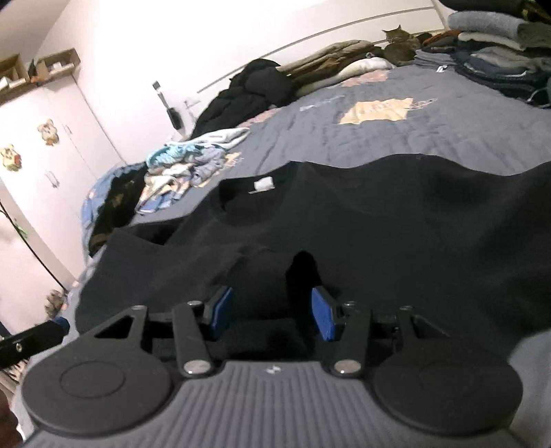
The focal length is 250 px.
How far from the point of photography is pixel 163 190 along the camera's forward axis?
0.75 meters

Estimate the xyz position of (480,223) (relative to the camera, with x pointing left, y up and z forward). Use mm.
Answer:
(-173, 6, 162)

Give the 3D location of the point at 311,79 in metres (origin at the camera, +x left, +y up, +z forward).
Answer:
(-0.192, 0.748, 1.103)

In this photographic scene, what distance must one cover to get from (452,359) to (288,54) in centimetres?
168.0

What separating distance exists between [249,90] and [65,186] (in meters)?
1.64

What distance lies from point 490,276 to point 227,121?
129.1cm

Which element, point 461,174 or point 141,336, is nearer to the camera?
point 141,336

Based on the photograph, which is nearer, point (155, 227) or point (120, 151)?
point (155, 227)

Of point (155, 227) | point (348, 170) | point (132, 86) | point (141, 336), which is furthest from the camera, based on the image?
point (132, 86)

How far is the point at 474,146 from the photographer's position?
27.6 cm

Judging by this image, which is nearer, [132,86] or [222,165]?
[222,165]

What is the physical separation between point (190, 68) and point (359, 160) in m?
1.69

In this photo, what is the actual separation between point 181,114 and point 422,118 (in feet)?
6.01

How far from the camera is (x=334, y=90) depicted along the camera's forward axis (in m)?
0.92

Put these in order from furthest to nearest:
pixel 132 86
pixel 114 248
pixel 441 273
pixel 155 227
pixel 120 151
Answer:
pixel 120 151 → pixel 132 86 → pixel 155 227 → pixel 114 248 → pixel 441 273

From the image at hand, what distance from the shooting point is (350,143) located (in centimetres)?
46.8

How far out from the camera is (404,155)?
26.4 cm

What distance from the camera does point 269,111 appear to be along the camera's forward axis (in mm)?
1142

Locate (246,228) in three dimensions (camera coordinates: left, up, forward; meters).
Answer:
(0.037, 0.003, 0.369)

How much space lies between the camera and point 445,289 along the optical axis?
0.465ft

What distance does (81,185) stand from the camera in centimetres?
170.1

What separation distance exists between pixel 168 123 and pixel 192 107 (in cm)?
28.6

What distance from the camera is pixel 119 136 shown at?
6.547ft
